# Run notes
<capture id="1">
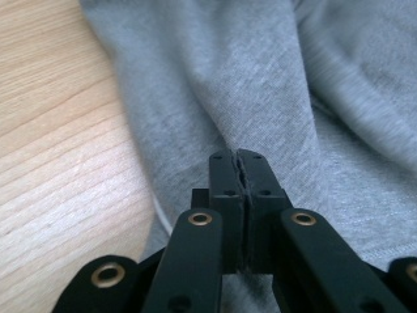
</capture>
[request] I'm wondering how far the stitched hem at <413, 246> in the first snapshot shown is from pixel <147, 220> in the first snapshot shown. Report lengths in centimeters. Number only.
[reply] 10.8
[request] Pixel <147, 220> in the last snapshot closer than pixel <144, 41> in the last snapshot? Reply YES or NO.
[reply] YES
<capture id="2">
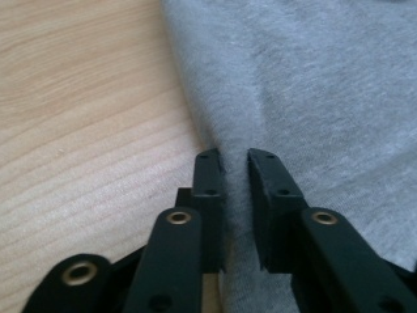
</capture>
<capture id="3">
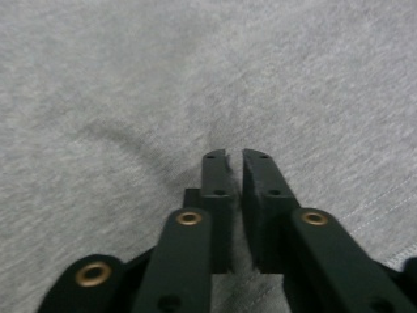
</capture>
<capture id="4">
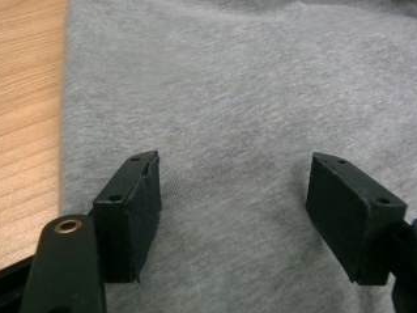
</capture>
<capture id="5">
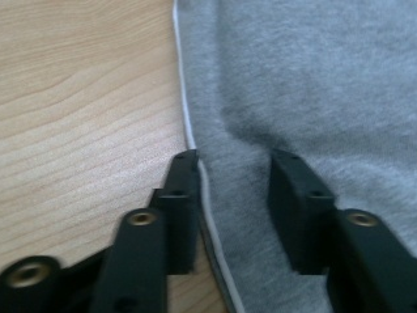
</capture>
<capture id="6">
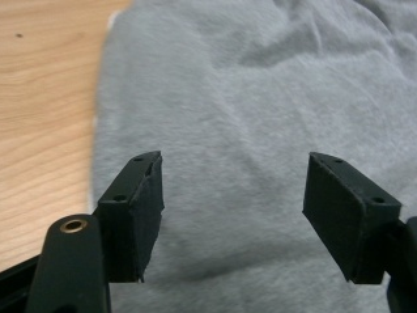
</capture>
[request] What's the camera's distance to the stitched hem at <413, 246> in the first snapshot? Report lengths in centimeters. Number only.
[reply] 11.2
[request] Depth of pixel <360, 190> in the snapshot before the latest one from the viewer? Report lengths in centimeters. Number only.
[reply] 9.7
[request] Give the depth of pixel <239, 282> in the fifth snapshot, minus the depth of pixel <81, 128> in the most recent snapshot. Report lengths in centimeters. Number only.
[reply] -8.2
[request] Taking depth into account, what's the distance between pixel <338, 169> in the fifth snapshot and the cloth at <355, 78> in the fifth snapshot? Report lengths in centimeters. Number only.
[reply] 4.4
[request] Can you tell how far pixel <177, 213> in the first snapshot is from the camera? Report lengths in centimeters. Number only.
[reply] 10.4
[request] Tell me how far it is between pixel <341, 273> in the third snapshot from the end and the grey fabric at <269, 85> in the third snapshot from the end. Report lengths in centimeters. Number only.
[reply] 8.0
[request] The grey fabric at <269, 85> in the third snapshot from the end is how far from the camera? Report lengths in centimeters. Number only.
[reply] 12.8
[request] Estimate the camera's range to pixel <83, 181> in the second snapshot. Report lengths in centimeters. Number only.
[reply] 11.3
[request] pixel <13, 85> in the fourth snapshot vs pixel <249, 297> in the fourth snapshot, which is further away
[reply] pixel <13, 85> in the fourth snapshot
